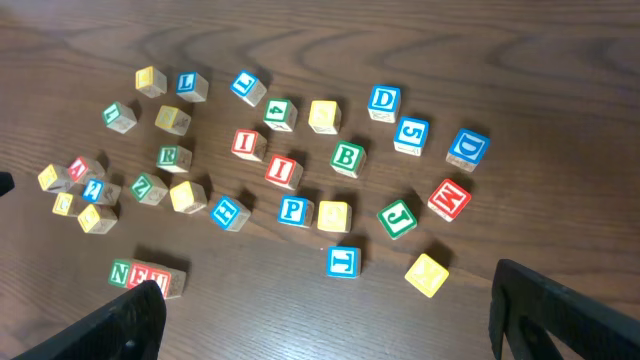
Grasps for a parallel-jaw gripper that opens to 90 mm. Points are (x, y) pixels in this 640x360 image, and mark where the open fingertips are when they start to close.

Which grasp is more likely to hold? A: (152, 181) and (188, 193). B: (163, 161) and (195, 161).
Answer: B

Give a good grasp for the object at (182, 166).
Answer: [[181, 176], [187, 147]]

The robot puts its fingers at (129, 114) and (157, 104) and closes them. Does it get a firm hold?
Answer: No

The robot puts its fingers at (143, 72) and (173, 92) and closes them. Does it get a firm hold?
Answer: Yes

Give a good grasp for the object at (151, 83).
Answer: [[137, 92], [175, 77]]

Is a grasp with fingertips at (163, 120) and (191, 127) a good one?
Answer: Yes

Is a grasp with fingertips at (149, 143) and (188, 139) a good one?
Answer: No

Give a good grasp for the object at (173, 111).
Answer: [[157, 130], [196, 128]]

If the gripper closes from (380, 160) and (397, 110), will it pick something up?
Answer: No

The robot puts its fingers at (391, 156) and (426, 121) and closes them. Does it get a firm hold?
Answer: Yes

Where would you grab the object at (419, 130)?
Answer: [[389, 134], [435, 146]]

